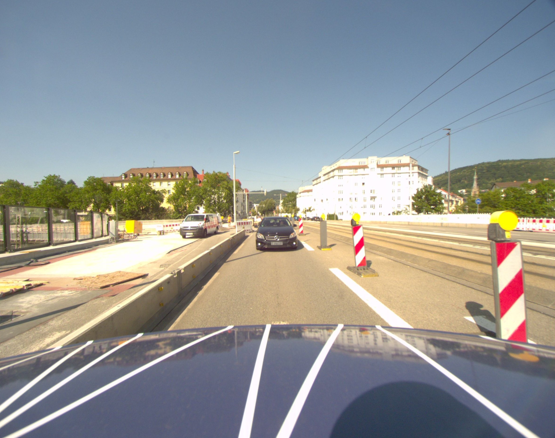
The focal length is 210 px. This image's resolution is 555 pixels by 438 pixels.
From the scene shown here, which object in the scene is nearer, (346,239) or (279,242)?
(279,242)

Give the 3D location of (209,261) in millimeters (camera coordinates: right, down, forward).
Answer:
(-2038, 1244, 6250)

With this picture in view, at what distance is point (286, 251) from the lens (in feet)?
30.6

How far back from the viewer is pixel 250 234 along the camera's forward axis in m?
18.3

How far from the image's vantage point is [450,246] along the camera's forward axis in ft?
28.6

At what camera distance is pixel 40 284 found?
5.50 metres

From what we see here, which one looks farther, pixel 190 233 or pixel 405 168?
pixel 405 168

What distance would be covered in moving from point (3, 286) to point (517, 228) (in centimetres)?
2936

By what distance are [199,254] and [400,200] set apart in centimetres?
8682

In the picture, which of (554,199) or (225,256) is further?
(554,199)

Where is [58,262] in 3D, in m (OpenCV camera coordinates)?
(-8.60, 1.70, 8.00)

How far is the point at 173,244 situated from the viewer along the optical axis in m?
13.7

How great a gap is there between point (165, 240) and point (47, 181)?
8858 cm

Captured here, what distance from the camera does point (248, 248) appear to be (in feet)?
34.7

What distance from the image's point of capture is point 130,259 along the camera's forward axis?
8680mm

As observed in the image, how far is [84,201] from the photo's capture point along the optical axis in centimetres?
6536

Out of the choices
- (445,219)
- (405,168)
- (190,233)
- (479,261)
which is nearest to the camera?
(479,261)

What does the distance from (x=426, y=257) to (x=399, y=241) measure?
417cm

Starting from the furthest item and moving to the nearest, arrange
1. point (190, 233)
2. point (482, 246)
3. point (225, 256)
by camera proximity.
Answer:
1. point (190, 233)
2. point (482, 246)
3. point (225, 256)

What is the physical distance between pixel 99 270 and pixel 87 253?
4.34 metres

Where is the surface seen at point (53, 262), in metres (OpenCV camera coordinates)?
(-8.72, 1.71, 7.91)

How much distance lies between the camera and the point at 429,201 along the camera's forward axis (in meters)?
62.1

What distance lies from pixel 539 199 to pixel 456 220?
60.8m
